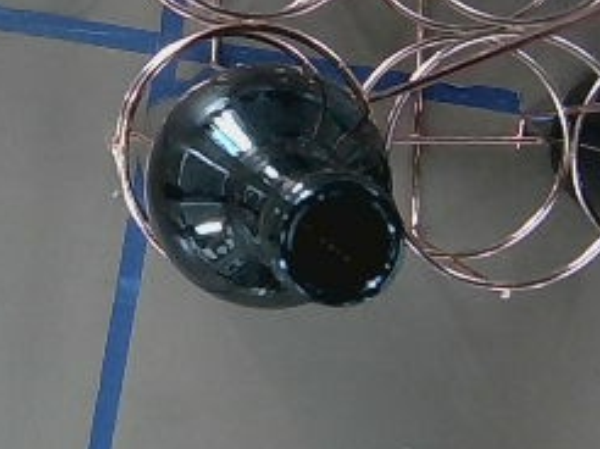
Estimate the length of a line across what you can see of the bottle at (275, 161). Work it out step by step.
Actual size ≈ 7.0 cm
Edge pixels: (275, 67), (275, 306)
Size in pixels = 306 - 67 = 239 px
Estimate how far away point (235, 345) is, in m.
0.487
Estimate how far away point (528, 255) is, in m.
0.485
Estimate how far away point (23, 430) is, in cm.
48.7
